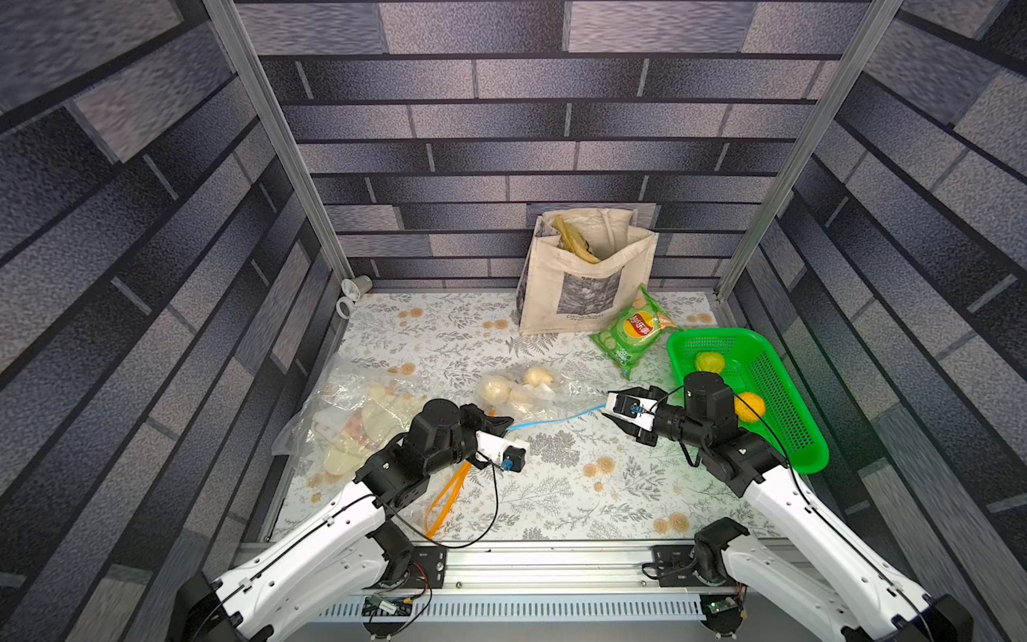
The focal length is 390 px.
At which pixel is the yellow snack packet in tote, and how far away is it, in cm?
(572, 238), 96.9 cm
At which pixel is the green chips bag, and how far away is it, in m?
(624, 341), 1.014 m
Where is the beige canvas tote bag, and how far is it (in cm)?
(578, 270), 91.1 cm
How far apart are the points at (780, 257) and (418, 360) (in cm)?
99.9
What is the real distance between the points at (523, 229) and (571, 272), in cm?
26.7
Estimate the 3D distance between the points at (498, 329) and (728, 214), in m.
0.716
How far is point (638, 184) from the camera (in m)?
1.009
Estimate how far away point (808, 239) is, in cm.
90.4
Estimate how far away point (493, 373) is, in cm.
104.6
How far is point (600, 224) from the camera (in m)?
1.051
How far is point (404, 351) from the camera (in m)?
1.094
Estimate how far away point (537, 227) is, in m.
0.996
